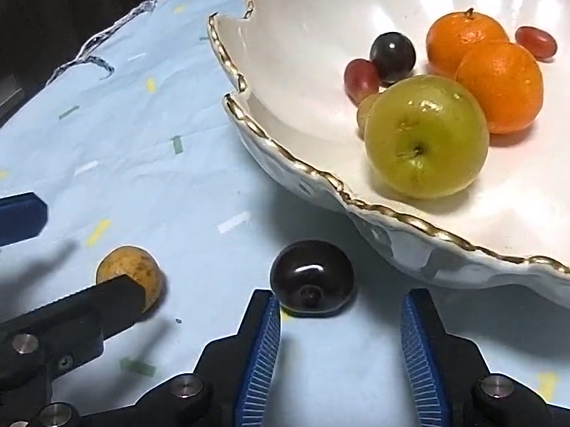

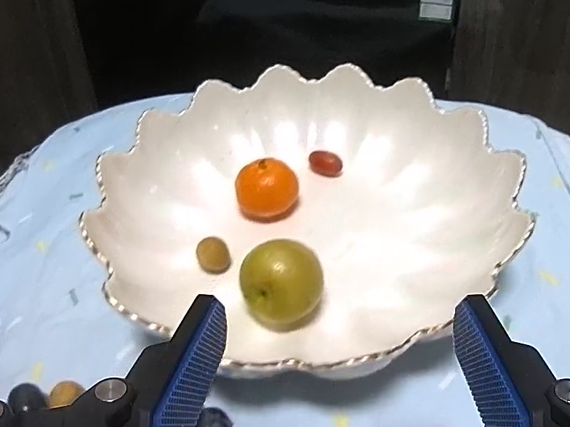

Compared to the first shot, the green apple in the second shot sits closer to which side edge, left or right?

left

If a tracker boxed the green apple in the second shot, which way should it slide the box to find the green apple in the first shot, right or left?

right

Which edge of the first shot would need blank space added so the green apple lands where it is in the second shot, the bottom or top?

top

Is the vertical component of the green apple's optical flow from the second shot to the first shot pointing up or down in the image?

up

